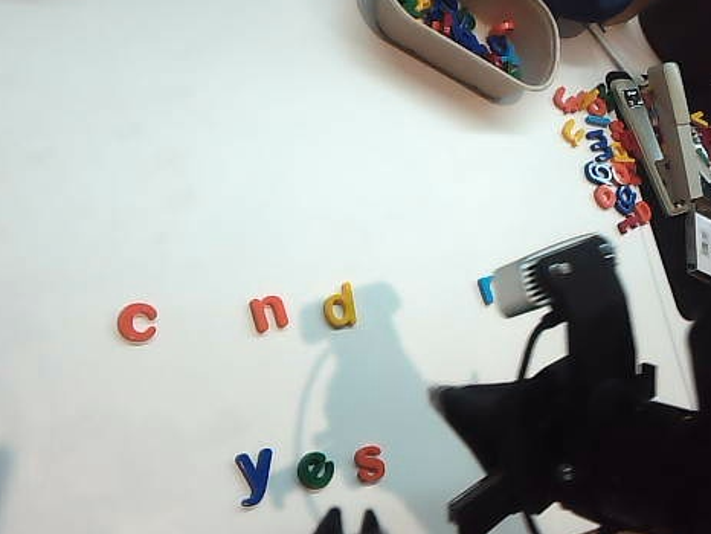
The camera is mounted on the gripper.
The range from the camera to the spot at (693, 67) is 0.810 meters.
Going straight from the spot at (598, 160) to the spot at (476, 289) covers 0.230 meters.
From the lens, the spot at (664, 324) is about 0.670 meters away.
Of the pair the spot at (598, 160) and the spot at (476, 289), the one farther out is the spot at (598, 160).
The estimated depth of the spot at (588, 400) from the camera is 0.300 meters.
